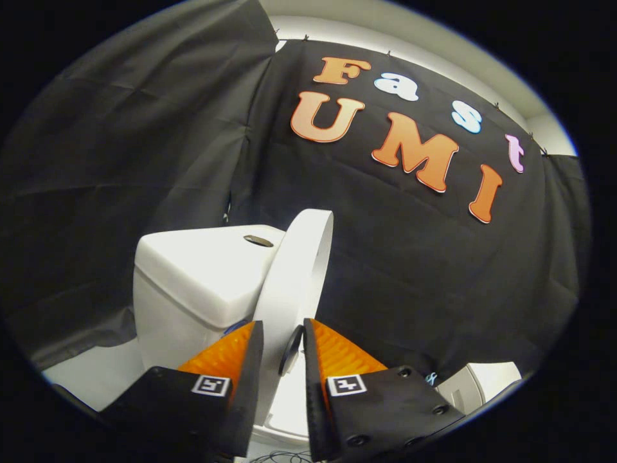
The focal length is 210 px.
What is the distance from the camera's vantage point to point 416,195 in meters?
0.91

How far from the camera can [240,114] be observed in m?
0.95

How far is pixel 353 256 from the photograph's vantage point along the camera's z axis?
102.8 cm

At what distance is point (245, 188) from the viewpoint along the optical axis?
3.921ft

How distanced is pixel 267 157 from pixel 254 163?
0.309ft

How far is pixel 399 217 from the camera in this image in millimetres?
943

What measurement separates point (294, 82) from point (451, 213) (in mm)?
1304

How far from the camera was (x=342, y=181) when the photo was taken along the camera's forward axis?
1017 millimetres

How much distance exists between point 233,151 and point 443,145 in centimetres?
118.1

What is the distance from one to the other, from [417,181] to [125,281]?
1.52 metres

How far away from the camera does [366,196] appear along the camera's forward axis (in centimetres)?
98.7

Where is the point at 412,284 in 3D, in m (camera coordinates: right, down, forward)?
(0.543, 0.306, 0.941)

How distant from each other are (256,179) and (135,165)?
0.73 metres

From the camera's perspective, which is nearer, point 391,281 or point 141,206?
point 141,206

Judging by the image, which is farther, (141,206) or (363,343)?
(363,343)

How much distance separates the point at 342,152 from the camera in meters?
1.00

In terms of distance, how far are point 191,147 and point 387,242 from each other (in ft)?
3.53

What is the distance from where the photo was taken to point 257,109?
1.04 meters

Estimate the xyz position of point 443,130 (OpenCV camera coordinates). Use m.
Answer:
(0.754, -0.626, 0.802)

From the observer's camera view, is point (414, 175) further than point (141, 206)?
Yes

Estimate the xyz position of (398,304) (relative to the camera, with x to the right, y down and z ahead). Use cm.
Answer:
(49.0, 43.9, 96.9)
